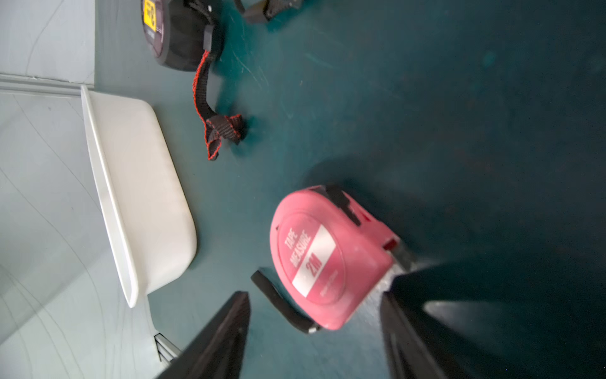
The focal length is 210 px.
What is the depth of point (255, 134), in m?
0.15
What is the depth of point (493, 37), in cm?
6.8
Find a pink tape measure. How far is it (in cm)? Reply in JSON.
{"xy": [331, 243], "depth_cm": 8.2}
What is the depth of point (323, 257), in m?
0.09
